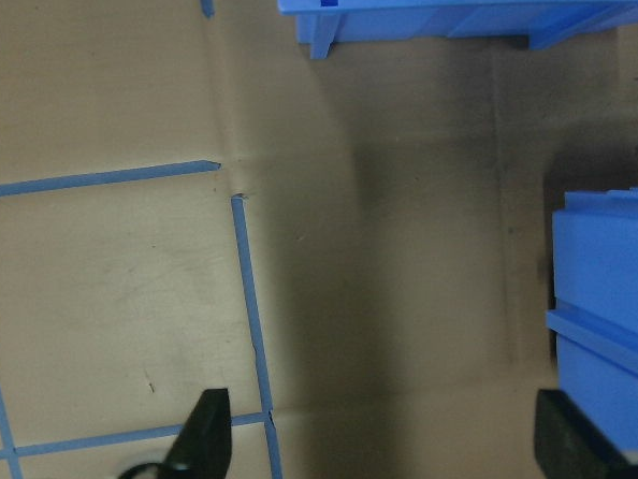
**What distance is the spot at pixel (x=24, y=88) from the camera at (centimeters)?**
42.0cm

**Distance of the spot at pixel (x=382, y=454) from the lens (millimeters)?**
483mm

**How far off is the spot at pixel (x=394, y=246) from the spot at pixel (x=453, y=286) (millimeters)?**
68mm

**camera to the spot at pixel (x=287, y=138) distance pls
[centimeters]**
43.5cm

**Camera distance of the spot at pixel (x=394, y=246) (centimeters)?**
45.3cm

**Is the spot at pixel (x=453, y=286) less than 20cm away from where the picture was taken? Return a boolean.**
False

